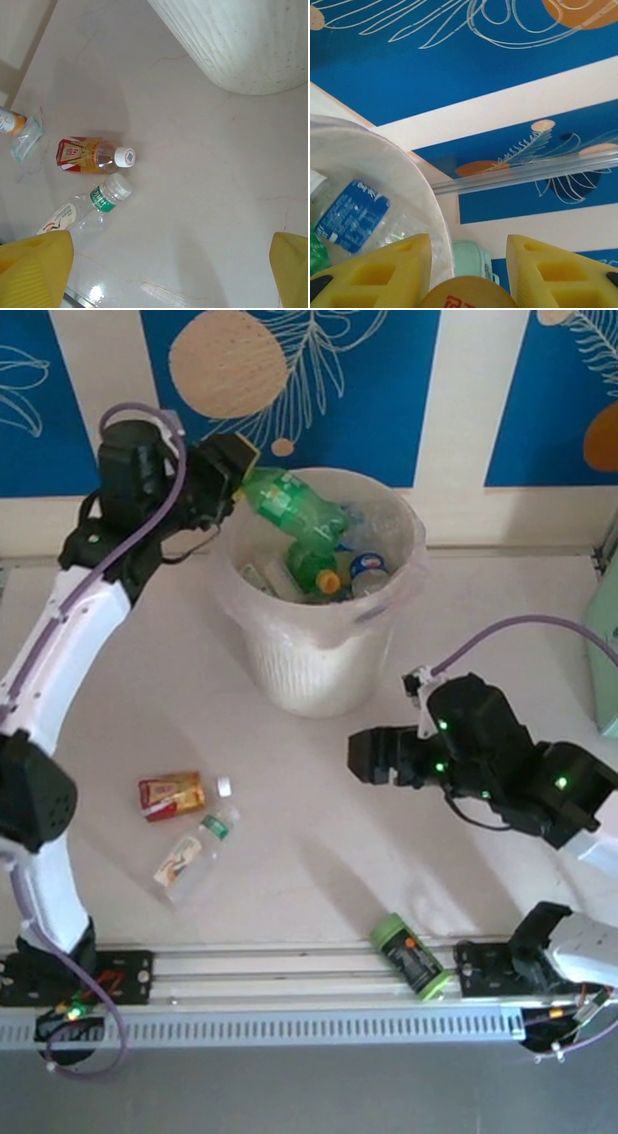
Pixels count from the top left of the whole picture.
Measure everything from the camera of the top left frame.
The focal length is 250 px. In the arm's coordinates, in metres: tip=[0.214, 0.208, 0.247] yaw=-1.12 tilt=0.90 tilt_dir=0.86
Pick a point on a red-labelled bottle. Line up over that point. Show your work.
Red-labelled bottle: pixel (86, 156)
Going straight down, the gripper lands at: (259, 243)
Offset right in the picture ~ -0.229 m
Offset up in the picture ~ 0.122 m
Picture right, in the arm's axes = (cos(yaw), sin(yaw)) = (cos(-1.12), sin(-1.12)) = (0.436, -0.900)
Picture up, in the arm's axes = (-sin(yaw), cos(yaw)) = (0.900, 0.436)
Move = offset right * picture right + offset up * picture up = -0.229 * (0.436, -0.900) + 0.122 * (0.900, 0.436) = (0.010, 0.259) m
Target = tip + move = (0.214, 0.208) + (0.010, 0.259) = (0.224, 0.467) m
Distance to move = sqrt(0.010**2 + 0.259**2) = 0.259 m
Lined up before the move (within 0.02 m)? 0.259 >= 0.02, so no
